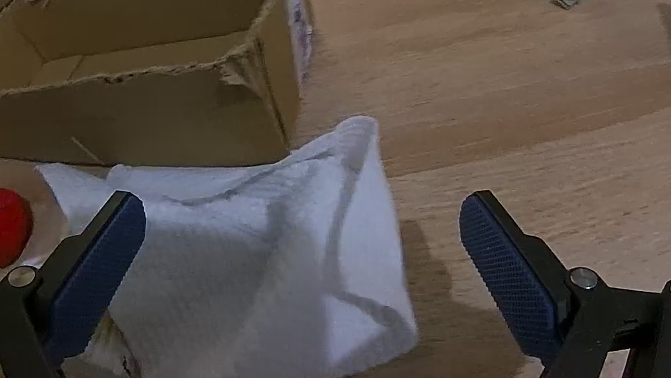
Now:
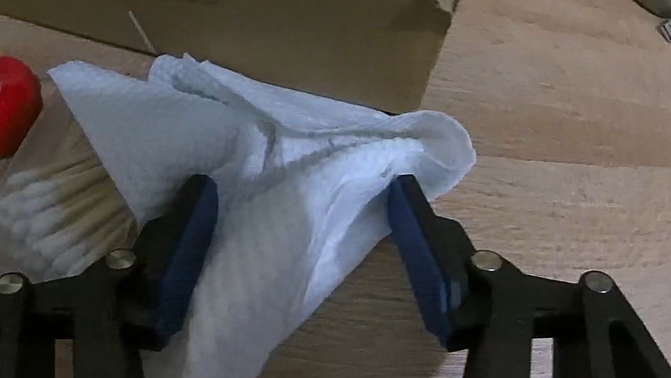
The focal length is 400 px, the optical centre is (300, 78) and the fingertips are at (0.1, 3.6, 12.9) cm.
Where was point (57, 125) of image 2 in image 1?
[48, 232]
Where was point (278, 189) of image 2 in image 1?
[176, 249]
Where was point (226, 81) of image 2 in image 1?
[138, 176]
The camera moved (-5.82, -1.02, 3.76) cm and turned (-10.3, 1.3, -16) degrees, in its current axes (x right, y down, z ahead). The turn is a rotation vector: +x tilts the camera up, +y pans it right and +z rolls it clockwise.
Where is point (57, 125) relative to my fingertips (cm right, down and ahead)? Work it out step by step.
Same point in image 1: (48, 232)
Lens distortion: too large to triangulate
Estimated depth ~ 14.9 cm
Right of the camera ~ -10.5 cm
Down from the camera ~ 2.1 cm
From the fingertips = (right, down, depth) - fingertips = (-10.5, 2.1, 14.9) - (0.1, 3.6, 12.9) = (-10.6, -1.5, 2.0) cm
Between the fingers? no
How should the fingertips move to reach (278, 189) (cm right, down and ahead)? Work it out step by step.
Same point in image 1: (176, 249)
Lens distortion: too large to triangulate
Estimated depth ~ 11.1 cm
Right of the camera = (x - centre x) * depth / focal length = (278 - 300) * 11.1 / 400 = -0.6 cm
Down from the camera = (y - centre y) * depth / focal length = (189 - 78) * 11.1 / 400 = 3.1 cm
From the fingertips = (right, down, depth) - fingertips = (-0.6, 3.1, 11.1) - (0.1, 3.6, 12.9) = (-0.7, -0.5, -1.8) cm
Between the fingers? yes
